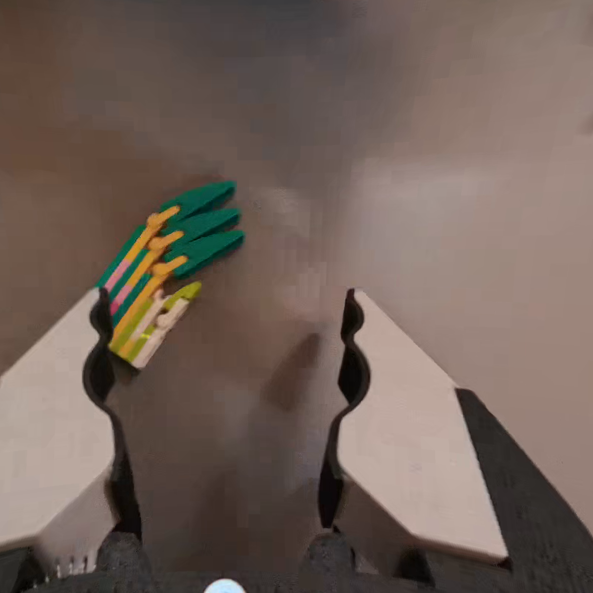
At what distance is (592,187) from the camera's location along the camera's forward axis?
0.216 metres

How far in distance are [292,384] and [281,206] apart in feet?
0.253

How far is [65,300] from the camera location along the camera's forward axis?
0.149 m

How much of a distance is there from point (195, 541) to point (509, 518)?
0.111 meters

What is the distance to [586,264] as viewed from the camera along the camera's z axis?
204mm

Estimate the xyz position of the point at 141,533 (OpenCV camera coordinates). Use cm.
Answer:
(-5.7, 8.6, 13.2)

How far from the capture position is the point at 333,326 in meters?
0.170

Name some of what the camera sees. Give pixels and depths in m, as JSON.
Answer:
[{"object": "table", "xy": [8, 156], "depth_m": 0.160}]

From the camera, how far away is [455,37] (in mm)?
227

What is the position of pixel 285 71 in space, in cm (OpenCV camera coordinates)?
(-0.9, -10.5, 20.1)

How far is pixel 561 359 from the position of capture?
0.616 feet

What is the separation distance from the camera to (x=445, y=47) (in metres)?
0.224

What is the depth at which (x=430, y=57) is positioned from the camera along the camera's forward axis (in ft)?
0.723

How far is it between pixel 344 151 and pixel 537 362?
0.399ft
